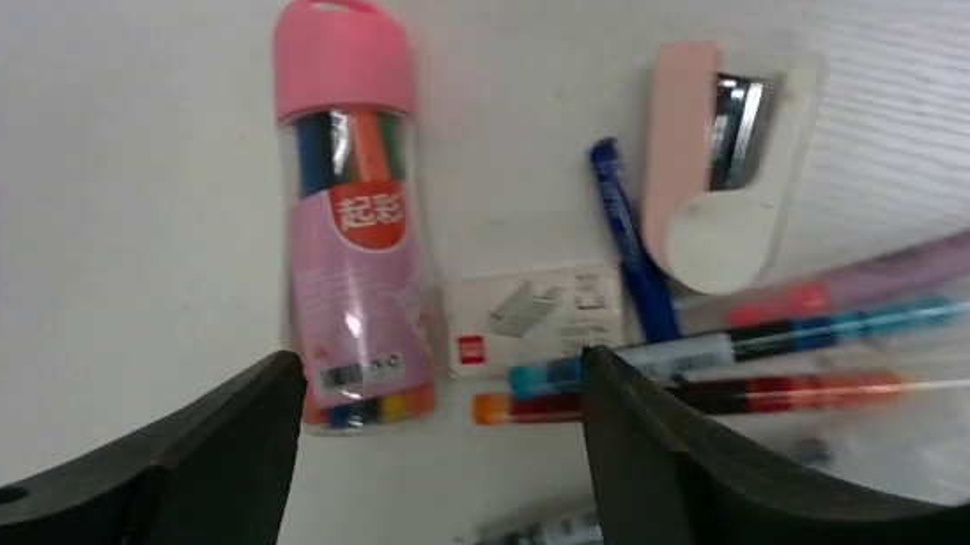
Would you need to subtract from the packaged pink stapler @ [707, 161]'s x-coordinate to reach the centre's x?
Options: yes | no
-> yes
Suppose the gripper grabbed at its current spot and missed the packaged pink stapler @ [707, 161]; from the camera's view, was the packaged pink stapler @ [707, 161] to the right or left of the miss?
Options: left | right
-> right
